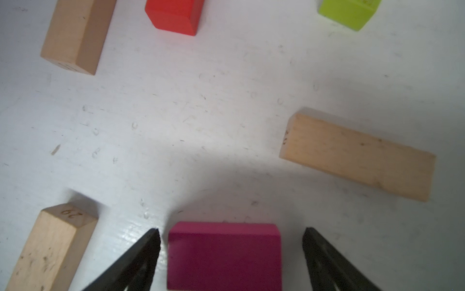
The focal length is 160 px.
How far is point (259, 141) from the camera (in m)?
0.104
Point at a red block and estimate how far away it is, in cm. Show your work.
Pixel: (173, 15)
Endpoints: (149, 17), (199, 17)
Size in the image = 199 - 149 = 50 px
Actual size: about 3.2 cm
Depth = focal length * actual size / size in the image = 160 * 3.2 / 50 = 10.2 cm
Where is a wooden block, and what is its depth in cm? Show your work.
Pixel: (378, 163)
Endpoints: (352, 180), (366, 134)
Size in the image = sqrt((366 - 352)^2 + (180 - 134)^2) = 48 px
Actual size: about 2.4 cm
Depth = focal length * actual size / size in the image = 160 * 2.4 / 48 = 8.0 cm
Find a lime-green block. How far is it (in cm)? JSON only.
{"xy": [352, 12], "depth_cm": 10.0}
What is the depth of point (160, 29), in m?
0.113
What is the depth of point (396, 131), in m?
0.101
